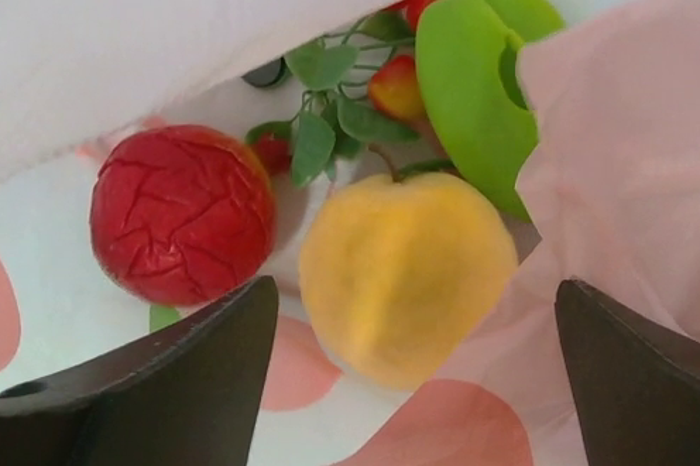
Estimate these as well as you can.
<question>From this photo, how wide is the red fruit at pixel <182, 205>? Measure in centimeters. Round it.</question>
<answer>Around 6 cm across.</answer>
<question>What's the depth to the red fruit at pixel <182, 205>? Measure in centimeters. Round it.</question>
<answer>That's 19 cm.</answer>
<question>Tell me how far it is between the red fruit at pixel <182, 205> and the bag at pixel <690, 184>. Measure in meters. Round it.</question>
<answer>Somewhere around 0.16 m.</answer>
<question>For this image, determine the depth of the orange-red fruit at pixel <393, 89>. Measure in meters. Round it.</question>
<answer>0.22 m from the camera.</answer>
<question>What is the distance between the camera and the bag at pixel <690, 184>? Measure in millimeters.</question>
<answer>Estimated at 158 mm.</answer>
